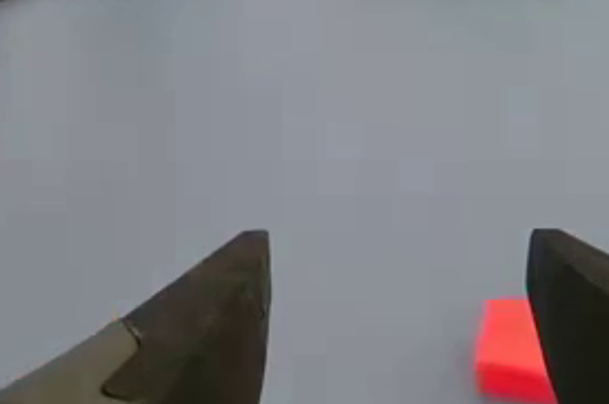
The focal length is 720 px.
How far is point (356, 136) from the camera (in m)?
0.403
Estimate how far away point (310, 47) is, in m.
0.464
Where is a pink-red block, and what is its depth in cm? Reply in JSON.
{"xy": [510, 349], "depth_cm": 27.2}
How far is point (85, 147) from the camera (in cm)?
43.5
